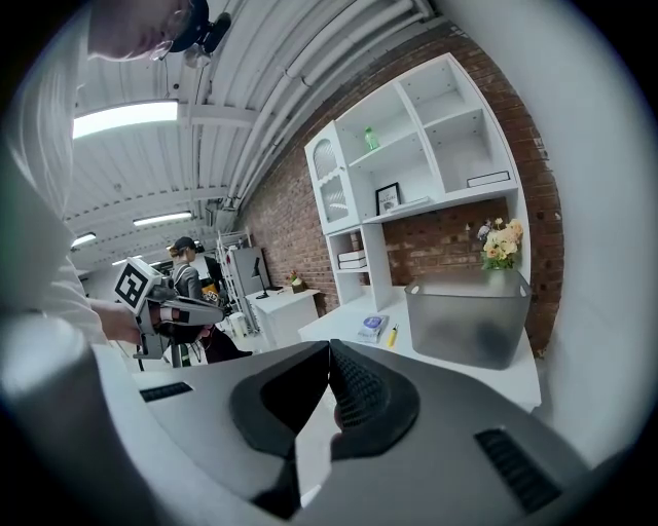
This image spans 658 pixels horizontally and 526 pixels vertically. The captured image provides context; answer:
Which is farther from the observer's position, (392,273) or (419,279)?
(392,273)

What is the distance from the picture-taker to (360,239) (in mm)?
1188

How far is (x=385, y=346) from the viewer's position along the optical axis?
1.816 feet

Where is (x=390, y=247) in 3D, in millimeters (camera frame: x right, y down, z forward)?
(420, -122, 1029)

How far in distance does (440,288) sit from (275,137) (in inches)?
83.56

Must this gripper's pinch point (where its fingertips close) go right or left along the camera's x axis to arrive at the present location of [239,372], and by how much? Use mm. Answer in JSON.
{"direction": "left", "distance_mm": 35}

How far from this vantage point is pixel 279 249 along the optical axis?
2278 millimetres

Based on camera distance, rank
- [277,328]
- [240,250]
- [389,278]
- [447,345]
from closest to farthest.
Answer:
[447,345], [389,278], [277,328], [240,250]

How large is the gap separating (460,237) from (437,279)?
364mm

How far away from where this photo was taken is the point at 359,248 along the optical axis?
1.212 m

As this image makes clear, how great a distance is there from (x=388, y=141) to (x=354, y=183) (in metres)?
0.395

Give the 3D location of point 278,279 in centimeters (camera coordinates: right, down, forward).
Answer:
(-86.6, 25.9, 254.9)

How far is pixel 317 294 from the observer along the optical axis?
5.911ft

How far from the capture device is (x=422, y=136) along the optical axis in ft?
1.544

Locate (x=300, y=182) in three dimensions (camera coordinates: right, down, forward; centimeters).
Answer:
(-31.2, -90.1, 156.6)

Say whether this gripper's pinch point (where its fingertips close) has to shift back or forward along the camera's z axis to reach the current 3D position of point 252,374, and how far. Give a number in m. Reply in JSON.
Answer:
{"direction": "back", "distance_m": 0.048}

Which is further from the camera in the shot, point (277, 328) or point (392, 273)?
point (277, 328)

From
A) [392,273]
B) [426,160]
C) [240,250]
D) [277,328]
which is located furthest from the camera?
[240,250]

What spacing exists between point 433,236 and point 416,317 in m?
0.600

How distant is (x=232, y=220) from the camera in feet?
13.007

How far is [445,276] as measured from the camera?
542mm

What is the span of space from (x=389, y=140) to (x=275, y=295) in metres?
1.921

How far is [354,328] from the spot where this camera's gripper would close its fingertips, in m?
0.710

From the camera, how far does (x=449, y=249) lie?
0.750 meters

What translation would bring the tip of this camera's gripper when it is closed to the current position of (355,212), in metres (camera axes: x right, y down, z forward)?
(0.143, -0.330, 0.682)

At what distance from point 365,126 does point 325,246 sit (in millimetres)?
1038

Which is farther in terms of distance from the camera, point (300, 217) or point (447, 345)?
point (300, 217)
